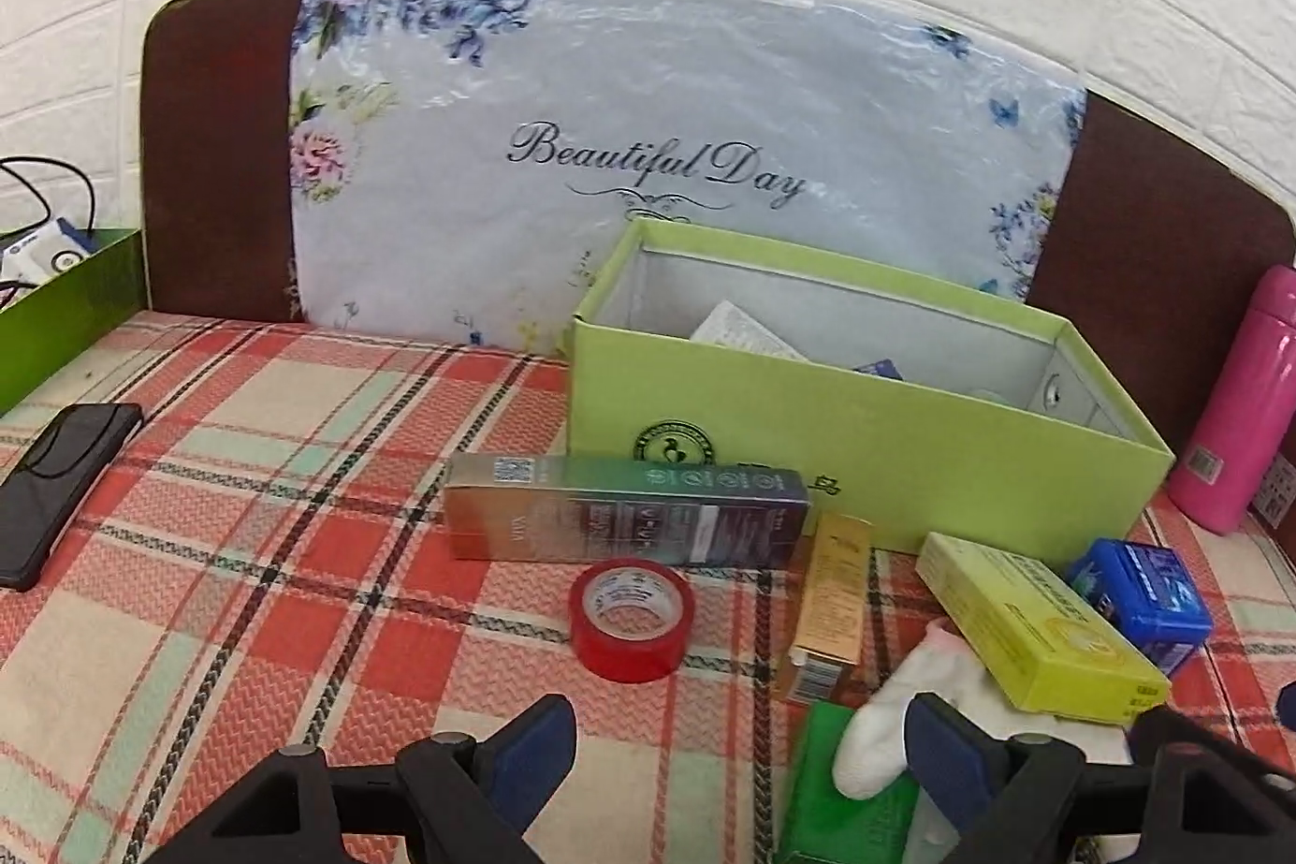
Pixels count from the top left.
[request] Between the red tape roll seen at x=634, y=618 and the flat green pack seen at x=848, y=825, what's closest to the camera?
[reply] flat green pack
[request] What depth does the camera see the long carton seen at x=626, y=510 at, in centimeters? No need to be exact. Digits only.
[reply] 27
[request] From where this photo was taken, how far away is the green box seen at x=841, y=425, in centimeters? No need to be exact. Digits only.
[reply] 28
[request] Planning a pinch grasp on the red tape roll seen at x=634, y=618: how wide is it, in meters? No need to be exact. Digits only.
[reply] 0.04
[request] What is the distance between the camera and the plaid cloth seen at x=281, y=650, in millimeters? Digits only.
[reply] 217
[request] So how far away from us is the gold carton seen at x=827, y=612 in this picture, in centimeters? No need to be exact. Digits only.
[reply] 25
